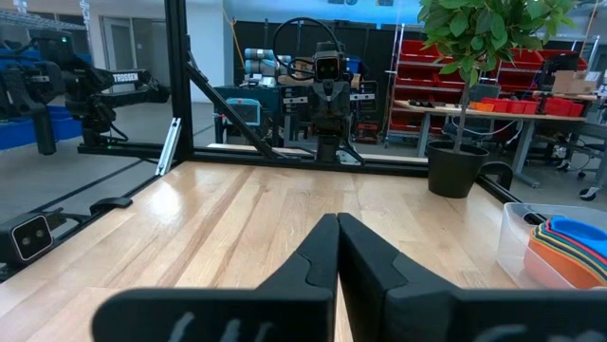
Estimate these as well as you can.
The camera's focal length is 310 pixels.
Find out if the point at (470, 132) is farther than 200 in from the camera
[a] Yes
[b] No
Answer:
b
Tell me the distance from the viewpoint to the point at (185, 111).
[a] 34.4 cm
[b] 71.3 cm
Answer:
b
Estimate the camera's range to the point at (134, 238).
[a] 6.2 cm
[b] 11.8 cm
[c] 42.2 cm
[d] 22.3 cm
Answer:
c
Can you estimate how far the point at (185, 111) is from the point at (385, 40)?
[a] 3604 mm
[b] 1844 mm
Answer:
a
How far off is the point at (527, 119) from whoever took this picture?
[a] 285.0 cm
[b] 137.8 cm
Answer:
a
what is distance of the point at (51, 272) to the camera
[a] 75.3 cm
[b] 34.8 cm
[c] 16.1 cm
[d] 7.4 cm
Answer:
b
